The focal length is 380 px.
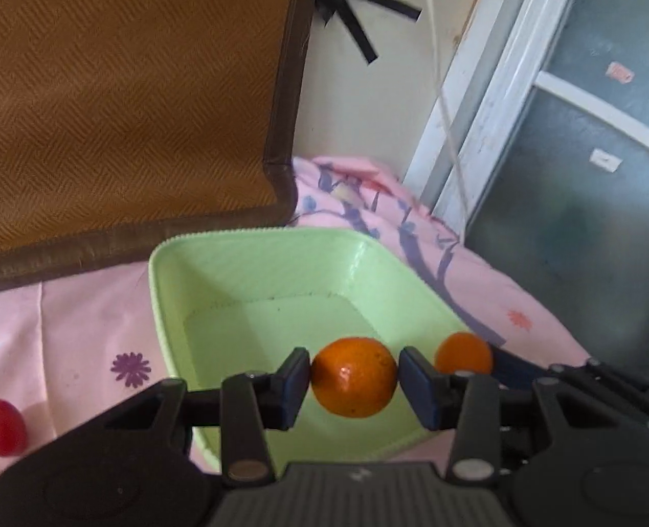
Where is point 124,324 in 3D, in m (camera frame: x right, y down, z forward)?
(-0.132, 0.039, 0.223)

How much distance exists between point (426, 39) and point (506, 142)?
183mm

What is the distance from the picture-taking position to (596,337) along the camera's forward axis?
1.367 feet

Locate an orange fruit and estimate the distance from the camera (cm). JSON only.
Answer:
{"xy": [354, 377], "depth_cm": 13.1}

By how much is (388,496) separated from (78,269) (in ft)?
0.938

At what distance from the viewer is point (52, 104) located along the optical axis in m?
0.235

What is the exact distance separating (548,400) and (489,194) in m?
0.494

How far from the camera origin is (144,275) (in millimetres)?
270

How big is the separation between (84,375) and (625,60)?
60.6 centimetres

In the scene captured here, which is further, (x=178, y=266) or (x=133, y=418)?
(x=178, y=266)

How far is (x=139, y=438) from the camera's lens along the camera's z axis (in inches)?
2.54

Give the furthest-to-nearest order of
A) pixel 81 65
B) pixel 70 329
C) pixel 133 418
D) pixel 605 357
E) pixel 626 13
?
pixel 605 357 → pixel 626 13 → pixel 81 65 → pixel 70 329 → pixel 133 418

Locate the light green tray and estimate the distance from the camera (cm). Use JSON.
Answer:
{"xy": [249, 274], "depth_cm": 26.5}

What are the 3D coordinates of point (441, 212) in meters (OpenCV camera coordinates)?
(0.180, -0.080, 0.567)

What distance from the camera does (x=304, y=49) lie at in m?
0.343

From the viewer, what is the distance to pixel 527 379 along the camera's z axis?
15.8 cm

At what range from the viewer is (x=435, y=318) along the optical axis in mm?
241

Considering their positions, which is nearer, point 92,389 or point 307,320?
point 92,389

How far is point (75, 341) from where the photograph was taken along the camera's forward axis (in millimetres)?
198
